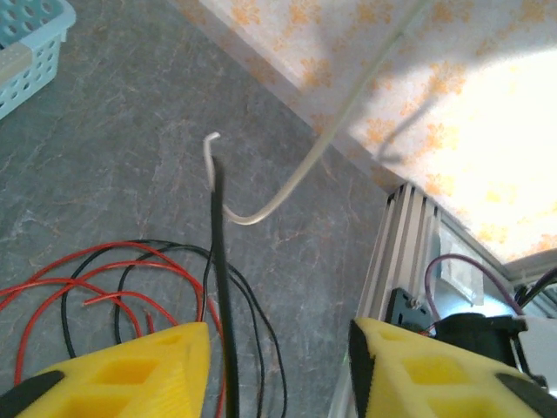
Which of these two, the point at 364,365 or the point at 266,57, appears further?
the point at 266,57

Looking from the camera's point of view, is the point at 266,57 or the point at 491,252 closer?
the point at 266,57

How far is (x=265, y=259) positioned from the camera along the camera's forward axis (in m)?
0.381

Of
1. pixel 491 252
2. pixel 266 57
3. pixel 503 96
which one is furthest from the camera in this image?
pixel 491 252

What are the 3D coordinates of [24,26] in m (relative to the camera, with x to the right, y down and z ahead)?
(-0.226, -0.166, 0.307)

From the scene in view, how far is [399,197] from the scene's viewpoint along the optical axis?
592mm

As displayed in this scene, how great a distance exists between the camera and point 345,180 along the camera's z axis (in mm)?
514

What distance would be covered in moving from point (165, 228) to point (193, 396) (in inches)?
10.87

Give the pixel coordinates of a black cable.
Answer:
[222, 262]

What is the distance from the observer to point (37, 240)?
0.898 ft

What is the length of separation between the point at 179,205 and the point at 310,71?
0.321 m

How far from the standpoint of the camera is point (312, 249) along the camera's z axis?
0.423 meters

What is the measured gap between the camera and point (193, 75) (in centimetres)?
44.2

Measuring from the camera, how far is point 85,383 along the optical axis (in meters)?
0.061

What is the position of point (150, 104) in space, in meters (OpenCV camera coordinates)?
(-0.141, -0.119, 0.387)

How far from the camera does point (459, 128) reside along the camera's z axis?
507 mm

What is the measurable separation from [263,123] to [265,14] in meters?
0.171

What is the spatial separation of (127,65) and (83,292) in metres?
0.262
